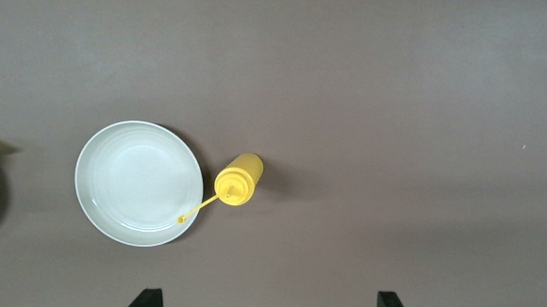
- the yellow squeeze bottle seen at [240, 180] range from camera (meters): 0.43
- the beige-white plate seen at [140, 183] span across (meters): 0.20
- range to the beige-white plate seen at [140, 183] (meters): 0.58
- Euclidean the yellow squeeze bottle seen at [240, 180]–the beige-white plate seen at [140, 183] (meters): 0.23
